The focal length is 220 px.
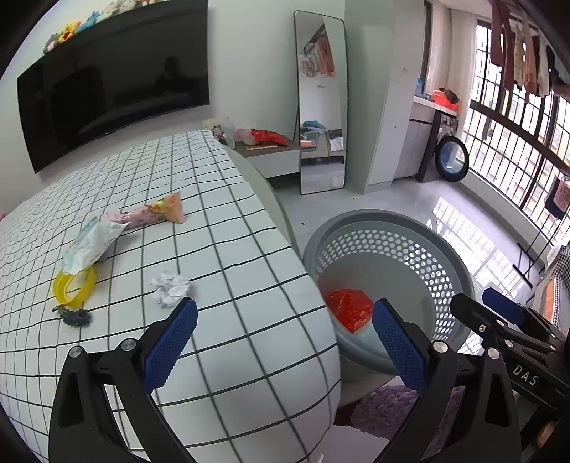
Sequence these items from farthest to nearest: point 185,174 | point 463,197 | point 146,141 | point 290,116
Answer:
1. point 463,197
2. point 290,116
3. point 146,141
4. point 185,174

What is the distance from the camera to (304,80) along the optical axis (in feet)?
3.899

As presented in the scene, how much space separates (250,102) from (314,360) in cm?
154.4

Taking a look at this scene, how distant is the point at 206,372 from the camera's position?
0.142 m

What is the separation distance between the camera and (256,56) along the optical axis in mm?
1051

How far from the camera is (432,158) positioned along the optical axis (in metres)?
1.797

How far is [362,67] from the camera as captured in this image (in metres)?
1.158

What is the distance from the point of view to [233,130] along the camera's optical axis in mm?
1337

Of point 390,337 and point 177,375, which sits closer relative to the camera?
point 390,337

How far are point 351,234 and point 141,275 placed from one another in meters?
0.314

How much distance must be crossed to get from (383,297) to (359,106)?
1526mm

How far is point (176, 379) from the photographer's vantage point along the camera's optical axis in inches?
5.24

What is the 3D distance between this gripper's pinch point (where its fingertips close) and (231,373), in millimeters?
83

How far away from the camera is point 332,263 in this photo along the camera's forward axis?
36.9cm

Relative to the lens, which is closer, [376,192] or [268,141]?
[268,141]

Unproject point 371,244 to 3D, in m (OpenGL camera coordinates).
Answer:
(0.158, -0.011, -0.377)

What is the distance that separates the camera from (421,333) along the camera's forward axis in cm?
7.3

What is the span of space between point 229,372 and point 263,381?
2.8 centimetres

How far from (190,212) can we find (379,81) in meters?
1.559

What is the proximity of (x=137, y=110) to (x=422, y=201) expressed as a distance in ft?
7.821

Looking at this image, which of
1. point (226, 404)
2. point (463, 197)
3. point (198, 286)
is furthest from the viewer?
point (463, 197)

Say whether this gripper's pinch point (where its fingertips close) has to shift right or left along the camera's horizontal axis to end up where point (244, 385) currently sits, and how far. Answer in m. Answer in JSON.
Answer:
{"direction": "left", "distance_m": 0.030}

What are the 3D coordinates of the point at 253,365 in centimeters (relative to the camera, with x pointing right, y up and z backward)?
(-2.5, -10.1, -15.0)

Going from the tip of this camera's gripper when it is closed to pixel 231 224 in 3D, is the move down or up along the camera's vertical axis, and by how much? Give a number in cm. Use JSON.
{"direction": "up", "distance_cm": 5.2}

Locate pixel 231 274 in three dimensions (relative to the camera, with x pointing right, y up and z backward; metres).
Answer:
(-0.054, -0.037, -0.215)

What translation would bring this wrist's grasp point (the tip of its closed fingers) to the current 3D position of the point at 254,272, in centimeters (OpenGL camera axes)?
(-3.0, 0.0, -8.8)

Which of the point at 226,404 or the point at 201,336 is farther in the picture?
the point at 201,336
